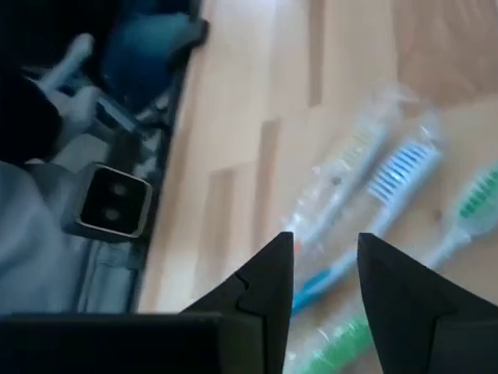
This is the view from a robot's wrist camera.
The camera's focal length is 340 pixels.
The in-plane displacement between the gripper axis and the blue-bristled toothbrush at (405, 170) amounts to 0.037 meters right and 0.013 meters up.
The straight-line distance between the gripper tips and the green-bristled toothbrush at (491, 196) is 0.062 meters.
The approach-axis offset between the TCP and the blue-bristled toothbrush at (405, 170) is 0.040 meters.
